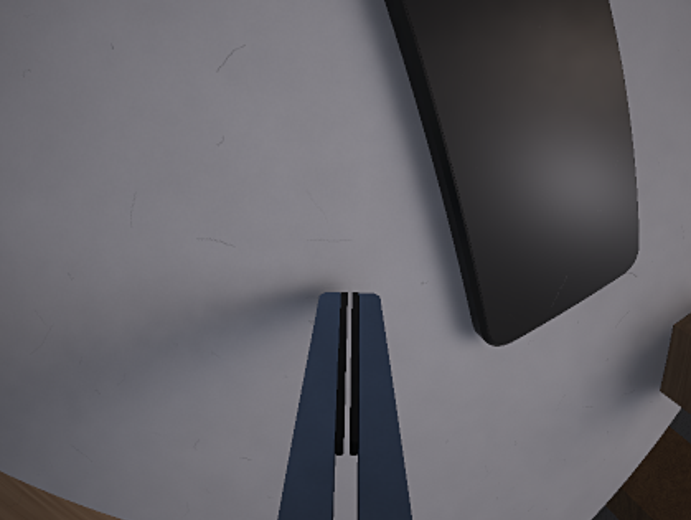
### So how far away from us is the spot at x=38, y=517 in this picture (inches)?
4.9

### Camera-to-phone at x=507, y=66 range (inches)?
4.0

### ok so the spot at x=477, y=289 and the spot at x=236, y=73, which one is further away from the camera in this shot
spot at x=477, y=289

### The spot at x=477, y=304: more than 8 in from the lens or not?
No.

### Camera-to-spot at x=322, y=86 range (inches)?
4.0

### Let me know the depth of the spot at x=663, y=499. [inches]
48.3

